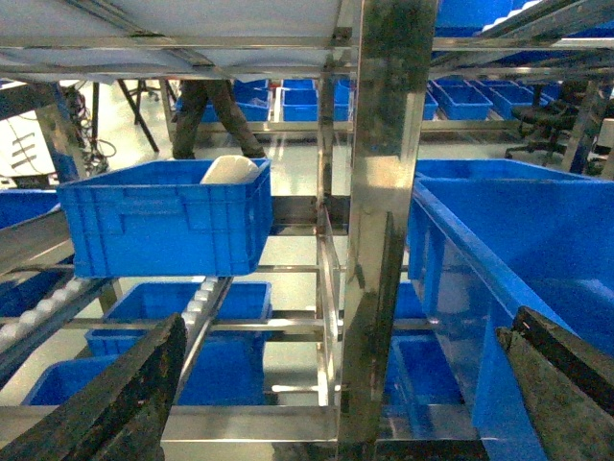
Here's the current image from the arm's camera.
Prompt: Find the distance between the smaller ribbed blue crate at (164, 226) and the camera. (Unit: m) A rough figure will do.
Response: 0.64 meters.

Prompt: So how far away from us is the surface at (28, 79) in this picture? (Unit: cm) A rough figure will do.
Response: 79 centimeters.

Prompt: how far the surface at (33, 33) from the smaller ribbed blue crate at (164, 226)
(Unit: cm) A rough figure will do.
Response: 31 centimeters.

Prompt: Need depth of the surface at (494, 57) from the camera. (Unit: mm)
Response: 541 millimeters.

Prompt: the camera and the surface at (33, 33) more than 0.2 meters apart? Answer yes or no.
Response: Yes.

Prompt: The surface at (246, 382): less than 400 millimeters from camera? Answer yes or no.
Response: No.

